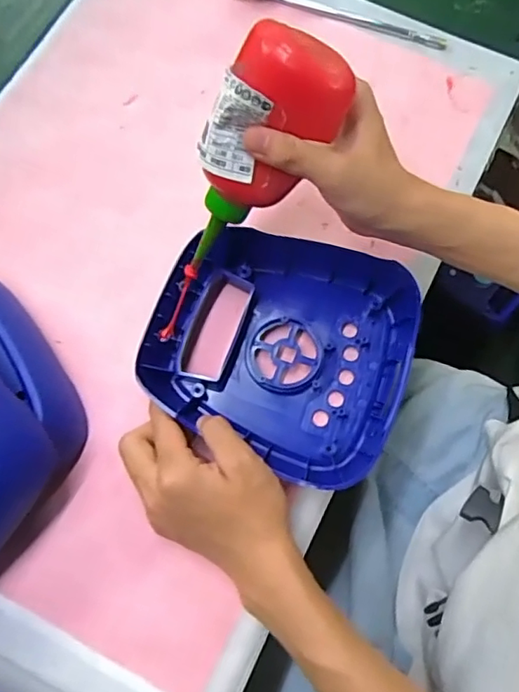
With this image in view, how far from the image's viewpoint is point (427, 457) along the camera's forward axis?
0.547m

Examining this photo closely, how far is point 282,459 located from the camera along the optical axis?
0.397m

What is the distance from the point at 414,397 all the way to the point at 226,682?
1.004ft

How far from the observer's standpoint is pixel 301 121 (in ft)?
1.014

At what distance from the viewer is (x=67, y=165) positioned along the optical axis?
0.467 metres

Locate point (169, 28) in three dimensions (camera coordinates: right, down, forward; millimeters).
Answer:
(-83, -292, 512)

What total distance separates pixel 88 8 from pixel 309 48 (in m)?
0.321

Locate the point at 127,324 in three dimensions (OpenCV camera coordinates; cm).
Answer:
(-10.4, -1.7, 44.2)

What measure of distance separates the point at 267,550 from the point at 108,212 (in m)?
0.292

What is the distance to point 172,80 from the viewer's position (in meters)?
0.494

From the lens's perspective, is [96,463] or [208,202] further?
[96,463]

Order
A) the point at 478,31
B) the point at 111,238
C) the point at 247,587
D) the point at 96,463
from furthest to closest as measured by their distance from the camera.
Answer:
the point at 478,31 → the point at 111,238 → the point at 96,463 → the point at 247,587

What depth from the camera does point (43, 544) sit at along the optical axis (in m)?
0.383

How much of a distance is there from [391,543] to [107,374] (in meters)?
0.330

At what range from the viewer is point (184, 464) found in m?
0.342

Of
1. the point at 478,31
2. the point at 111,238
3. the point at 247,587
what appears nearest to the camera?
the point at 247,587

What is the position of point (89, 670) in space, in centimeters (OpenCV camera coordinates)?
(-11.2, 21.4, 37.1)

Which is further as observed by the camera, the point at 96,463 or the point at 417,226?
the point at 96,463

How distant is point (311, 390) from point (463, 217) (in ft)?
0.518

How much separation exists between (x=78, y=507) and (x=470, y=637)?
29.0 centimetres

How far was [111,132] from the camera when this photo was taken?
47.6 centimetres

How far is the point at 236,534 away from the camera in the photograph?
13.23 inches

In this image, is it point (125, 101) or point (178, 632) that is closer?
point (178, 632)
